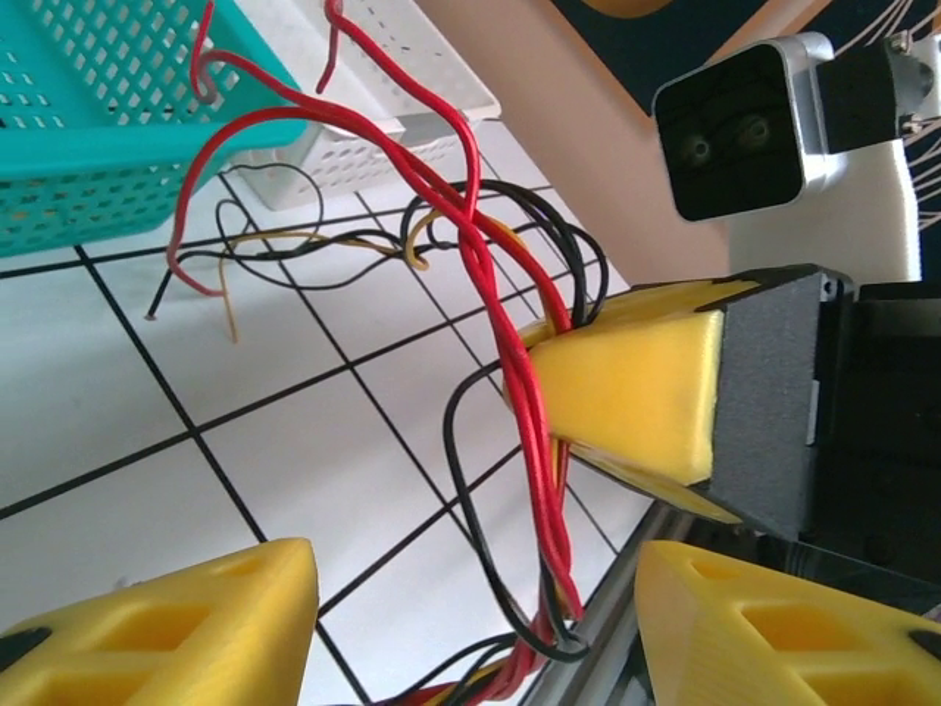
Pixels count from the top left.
**Question:** Project the fingertip-to-teal basket at (x=74, y=47) vector onto the approach axis: how long is it? Measure in cm. Return JSON.
**Answer:** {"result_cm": 28}

**Question:** Project the fingertip-to-white basket at (x=344, y=162) vector onto the approach axis: how long is it? Measure in cm. Return JSON.
**Answer:** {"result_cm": 31}

**Question:** You're looking through the wrist camera. How would you move to aim straight at the teal basket at (x=74, y=47)? Measure in cm. Return JSON. Positive means right and up.
**Answer:** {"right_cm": -22, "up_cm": 8}

**Question:** The white basket at (x=344, y=162): left or right of the hand? Return JSON.
**Answer:** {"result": "left"}

